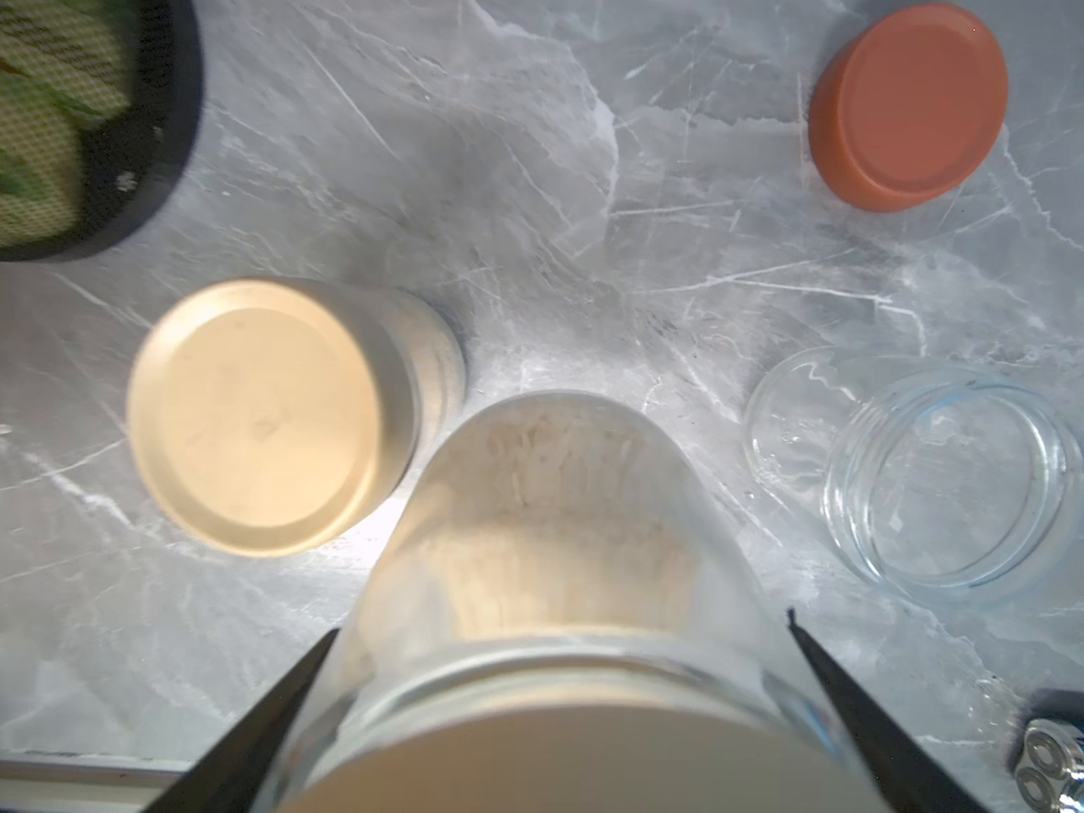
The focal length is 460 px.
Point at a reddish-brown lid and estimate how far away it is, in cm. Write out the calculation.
Location: (907, 110)
Opposite edges: (860, 35), (959, 183)
Span in pixels = √((959 − 860)² + (183 − 35)²) = 178 px
True span ≈ 8.0 cm
Depth = focal length × true span / span in pixels = 460 × 8.0 / 178 = 20.7 cm
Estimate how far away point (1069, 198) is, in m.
0.24
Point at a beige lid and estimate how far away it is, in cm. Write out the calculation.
Location: (271, 396)
Opposite edges: (216, 546), (318, 299)
Span in pixels = √((318 − 216)² + (546 − 299)²) = 267 px
True span ≈ 7.8 cm
Depth = focal length × true span / span in pixels = 460 × 7.8 / 267 = 13.4 cm
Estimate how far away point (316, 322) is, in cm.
14.0
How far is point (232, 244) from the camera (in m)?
0.25
